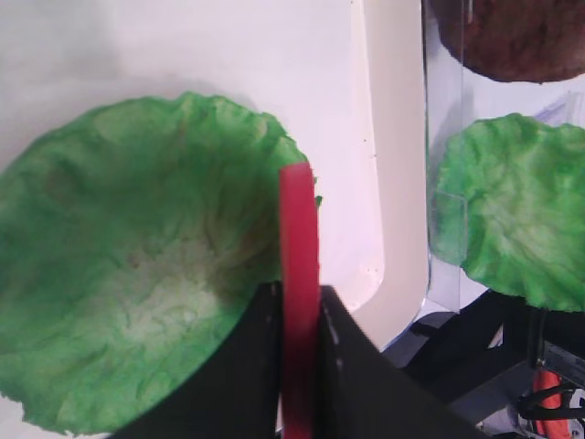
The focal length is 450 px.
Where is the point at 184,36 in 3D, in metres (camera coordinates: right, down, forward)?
(-0.036, -0.054, 0.149)

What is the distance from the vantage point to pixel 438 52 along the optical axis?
22.7 cm

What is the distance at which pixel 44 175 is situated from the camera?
11.7 cm

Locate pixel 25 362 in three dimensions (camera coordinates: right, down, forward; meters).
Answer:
(-0.077, 0.047, 0.129)

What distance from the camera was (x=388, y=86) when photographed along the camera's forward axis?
0.217 m

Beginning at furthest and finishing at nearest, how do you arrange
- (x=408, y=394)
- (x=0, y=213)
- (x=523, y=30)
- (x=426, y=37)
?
(x=426, y=37) > (x=523, y=30) > (x=0, y=213) > (x=408, y=394)

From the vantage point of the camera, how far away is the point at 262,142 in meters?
0.155

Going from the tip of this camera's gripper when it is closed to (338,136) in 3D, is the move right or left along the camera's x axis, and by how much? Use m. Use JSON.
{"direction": "right", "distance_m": 0.020}

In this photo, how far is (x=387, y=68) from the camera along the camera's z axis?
213mm

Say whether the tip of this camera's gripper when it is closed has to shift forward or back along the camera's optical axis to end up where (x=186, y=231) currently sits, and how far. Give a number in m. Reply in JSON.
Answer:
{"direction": "forward", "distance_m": 0.029}

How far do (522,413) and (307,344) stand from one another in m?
0.483

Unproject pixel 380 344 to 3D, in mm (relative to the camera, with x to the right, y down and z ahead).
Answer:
(49, 82, 254)

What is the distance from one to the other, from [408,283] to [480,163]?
0.083 m

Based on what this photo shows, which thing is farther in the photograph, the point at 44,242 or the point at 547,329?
the point at 547,329

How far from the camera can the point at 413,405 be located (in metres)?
0.066

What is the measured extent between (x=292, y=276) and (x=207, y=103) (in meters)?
0.070

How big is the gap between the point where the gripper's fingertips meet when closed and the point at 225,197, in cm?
5.0

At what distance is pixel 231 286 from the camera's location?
169 mm

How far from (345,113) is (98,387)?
0.485 feet

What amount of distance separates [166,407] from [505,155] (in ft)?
0.772

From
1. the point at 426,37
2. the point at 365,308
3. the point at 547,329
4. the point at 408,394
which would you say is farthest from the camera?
the point at 547,329

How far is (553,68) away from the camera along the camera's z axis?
179 mm

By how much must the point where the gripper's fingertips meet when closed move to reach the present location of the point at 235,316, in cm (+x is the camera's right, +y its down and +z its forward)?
(-2.4, 1.8, 5.4)

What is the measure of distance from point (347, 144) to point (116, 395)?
14.2 cm

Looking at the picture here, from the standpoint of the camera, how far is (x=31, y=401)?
134mm

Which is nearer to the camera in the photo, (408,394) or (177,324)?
(408,394)

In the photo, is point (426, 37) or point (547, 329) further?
point (547, 329)
